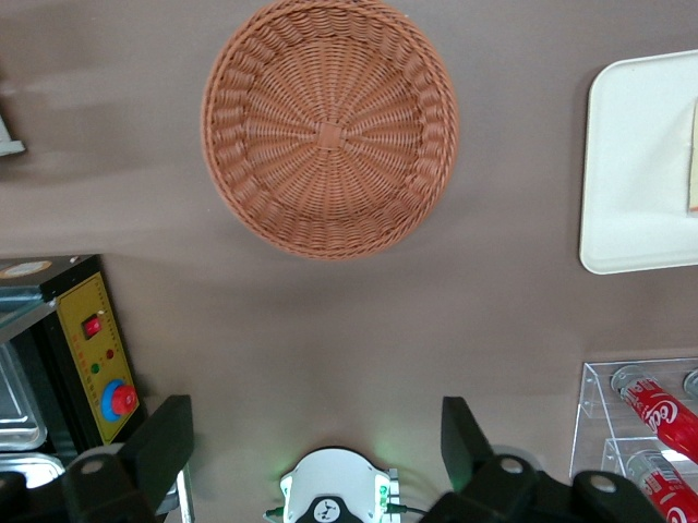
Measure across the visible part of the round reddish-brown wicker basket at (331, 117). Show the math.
True size ~ 28.5 cm
Opposite edges: (203, 129), (457, 129)
Size in the image = 457 - 203 = 254 px
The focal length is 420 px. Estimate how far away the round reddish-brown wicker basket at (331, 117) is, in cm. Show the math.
Depth = focal length * true size / size in the image = 420 * 28.5 / 254 = 47.1 cm
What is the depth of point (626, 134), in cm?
51.4
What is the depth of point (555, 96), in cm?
50.4
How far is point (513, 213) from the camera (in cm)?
55.6
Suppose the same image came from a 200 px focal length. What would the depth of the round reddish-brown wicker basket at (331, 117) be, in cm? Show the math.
Depth = focal length * true size / size in the image = 200 * 28.5 / 254 = 22.4 cm
